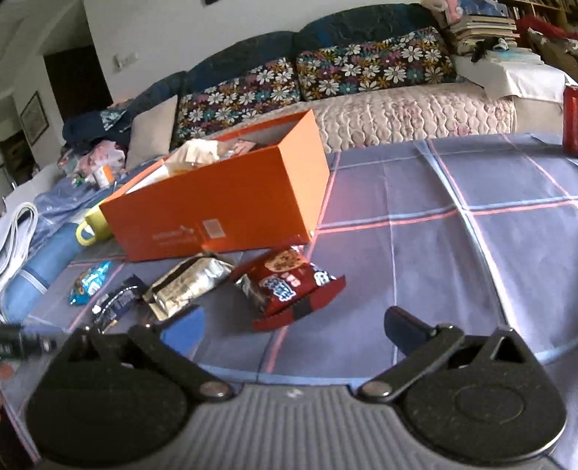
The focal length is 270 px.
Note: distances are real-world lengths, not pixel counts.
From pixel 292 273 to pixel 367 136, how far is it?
674 mm

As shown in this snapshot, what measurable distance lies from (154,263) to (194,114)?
4.233ft

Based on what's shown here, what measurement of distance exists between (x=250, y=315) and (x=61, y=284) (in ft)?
1.59

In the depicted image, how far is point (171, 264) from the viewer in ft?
1.08

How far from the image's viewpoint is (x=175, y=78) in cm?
155.8

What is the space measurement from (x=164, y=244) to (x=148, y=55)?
215.2cm

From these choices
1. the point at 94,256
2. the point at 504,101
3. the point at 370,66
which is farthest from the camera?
the point at 370,66

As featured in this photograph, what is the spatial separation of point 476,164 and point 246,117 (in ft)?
3.82

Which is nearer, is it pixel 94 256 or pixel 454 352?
pixel 454 352

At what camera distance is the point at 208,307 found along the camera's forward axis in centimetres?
24.0

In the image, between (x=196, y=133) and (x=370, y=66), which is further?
(x=196, y=133)

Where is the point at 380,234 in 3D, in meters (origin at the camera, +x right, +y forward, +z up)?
(0.086, 0.252, 0.001)

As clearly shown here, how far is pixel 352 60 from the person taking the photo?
1.11 meters

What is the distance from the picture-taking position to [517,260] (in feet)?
0.54

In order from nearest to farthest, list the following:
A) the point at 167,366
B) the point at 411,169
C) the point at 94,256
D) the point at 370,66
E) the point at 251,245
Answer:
the point at 167,366 → the point at 251,245 → the point at 411,169 → the point at 94,256 → the point at 370,66

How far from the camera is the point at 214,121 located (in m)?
1.32

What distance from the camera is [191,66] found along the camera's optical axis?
1.62 meters

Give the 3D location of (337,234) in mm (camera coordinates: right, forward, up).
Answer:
(48, 274, 0)

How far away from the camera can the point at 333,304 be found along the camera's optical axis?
0.20 m

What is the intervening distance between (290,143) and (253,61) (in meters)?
1.38

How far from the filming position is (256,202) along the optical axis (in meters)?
0.26

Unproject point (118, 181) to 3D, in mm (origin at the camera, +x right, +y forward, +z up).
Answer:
(-832, 1157, 265)

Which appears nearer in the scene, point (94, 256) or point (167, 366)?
point (167, 366)
